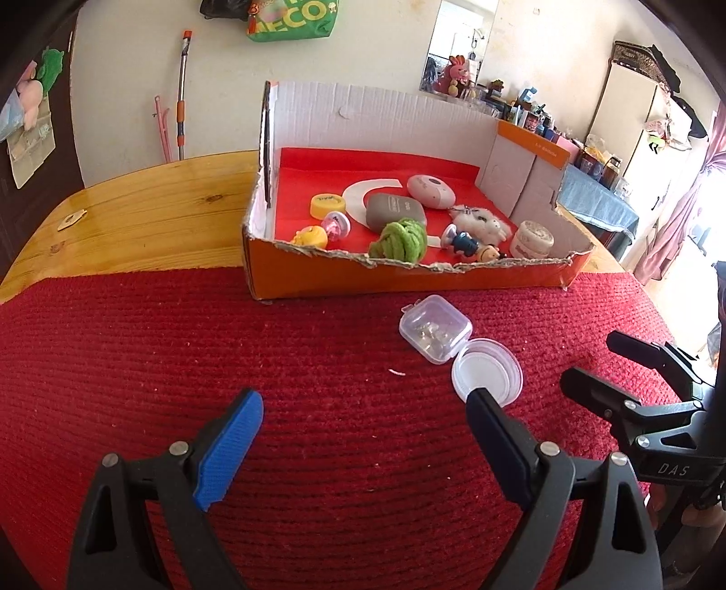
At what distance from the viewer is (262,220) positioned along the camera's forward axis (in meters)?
0.172

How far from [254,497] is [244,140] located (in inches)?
51.02

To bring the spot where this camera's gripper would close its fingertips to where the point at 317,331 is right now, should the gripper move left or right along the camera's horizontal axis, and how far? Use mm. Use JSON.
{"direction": "left", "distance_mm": 24}

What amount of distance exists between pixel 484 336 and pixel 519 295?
62 mm

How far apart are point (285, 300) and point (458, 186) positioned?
0.279 meters

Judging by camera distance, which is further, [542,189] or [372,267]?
[542,189]

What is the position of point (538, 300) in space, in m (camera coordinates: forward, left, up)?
(0.196, -0.143, 0.008)

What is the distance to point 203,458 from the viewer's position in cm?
6.1

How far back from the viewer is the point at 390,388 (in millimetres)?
131

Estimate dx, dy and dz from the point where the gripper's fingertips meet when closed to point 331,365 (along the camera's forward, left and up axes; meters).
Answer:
(0.004, 0.015, 0.008)

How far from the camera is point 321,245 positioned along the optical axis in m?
0.164

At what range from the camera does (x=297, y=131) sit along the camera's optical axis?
25.0cm

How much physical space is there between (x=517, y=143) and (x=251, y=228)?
30.8cm

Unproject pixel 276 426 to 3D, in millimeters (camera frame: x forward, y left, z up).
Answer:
(111, 38, -51)

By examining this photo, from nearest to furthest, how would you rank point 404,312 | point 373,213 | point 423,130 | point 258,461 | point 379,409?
point 258,461, point 379,409, point 404,312, point 373,213, point 423,130

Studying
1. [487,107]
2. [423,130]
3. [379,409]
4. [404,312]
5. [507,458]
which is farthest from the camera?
[487,107]

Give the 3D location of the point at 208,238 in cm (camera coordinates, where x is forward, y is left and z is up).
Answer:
(19.4, 12.4, 5.8)

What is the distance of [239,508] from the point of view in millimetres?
84

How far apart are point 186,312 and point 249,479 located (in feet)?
0.330

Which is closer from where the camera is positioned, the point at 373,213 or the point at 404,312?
the point at 404,312

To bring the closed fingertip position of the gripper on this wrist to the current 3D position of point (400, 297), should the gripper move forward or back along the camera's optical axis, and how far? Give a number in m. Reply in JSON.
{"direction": "forward", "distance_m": 0.041}

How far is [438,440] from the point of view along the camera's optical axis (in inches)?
4.58

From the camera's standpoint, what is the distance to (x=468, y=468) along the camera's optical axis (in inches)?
4.26

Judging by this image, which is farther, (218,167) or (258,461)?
(218,167)

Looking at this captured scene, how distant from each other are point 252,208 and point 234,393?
0.092m

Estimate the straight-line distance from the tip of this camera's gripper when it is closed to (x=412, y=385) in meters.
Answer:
0.025

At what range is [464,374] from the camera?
140 millimetres
